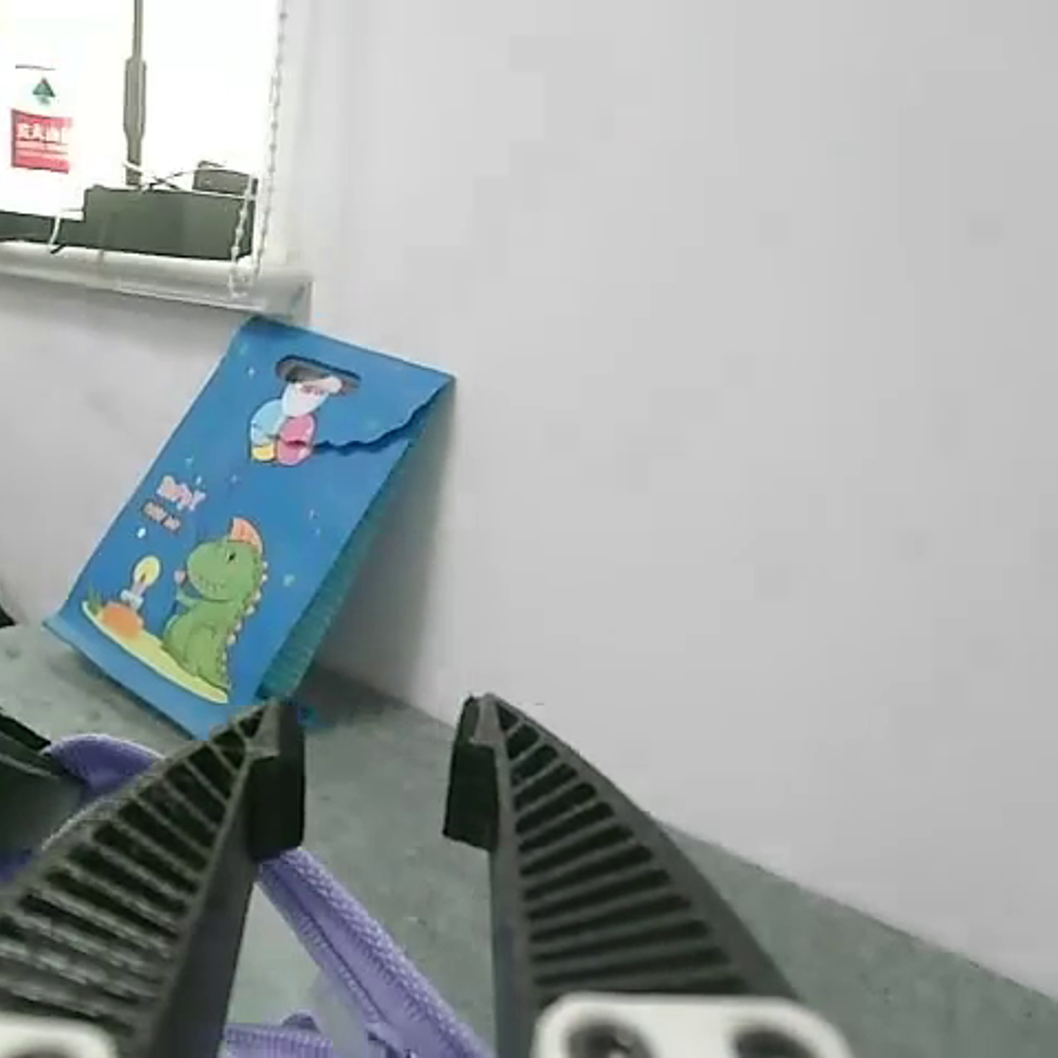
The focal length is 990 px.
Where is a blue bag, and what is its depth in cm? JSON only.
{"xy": [258, 530], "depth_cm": 59.2}
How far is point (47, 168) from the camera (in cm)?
90.5
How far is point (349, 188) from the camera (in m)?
0.627
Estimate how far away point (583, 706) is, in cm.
55.1
